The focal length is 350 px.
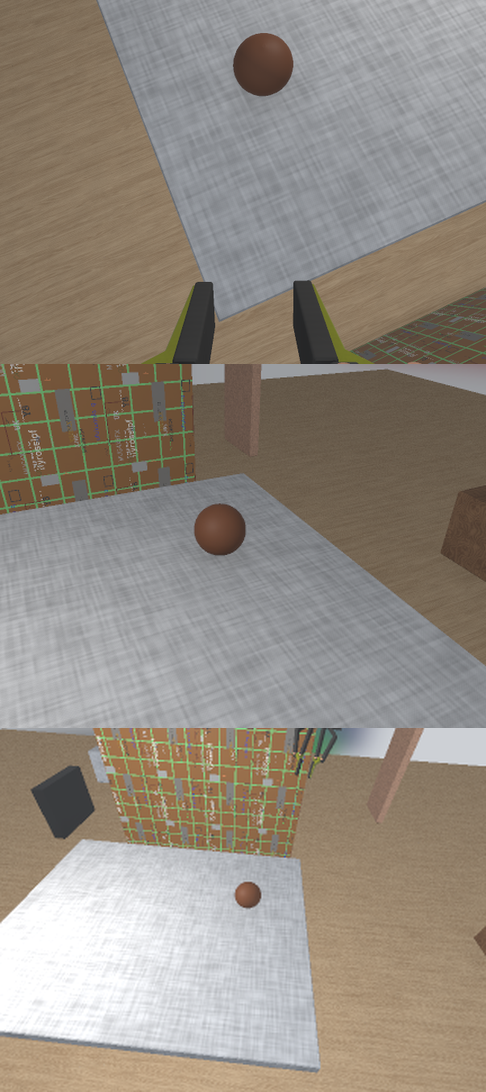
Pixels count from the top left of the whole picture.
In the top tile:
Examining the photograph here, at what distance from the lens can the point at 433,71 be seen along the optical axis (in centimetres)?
42.1

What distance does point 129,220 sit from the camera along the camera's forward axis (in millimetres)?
1200

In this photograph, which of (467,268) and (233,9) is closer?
(233,9)

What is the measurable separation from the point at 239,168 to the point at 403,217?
0.184 meters

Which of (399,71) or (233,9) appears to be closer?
(399,71)

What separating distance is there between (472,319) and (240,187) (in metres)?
0.845

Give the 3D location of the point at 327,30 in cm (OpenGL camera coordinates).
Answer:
(10.6, 19.0, -44.1)

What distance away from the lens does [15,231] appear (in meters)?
1.200

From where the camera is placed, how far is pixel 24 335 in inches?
43.57

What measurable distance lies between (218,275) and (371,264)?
910mm

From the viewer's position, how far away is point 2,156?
1277 millimetres

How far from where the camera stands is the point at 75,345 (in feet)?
3.591

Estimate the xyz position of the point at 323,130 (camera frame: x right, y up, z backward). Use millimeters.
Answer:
(93, 59, -404)

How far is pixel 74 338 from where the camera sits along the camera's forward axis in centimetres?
110.0

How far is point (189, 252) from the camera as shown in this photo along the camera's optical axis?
3.822ft

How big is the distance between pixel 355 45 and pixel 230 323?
92.4 cm

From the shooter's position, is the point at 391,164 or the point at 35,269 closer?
the point at 391,164
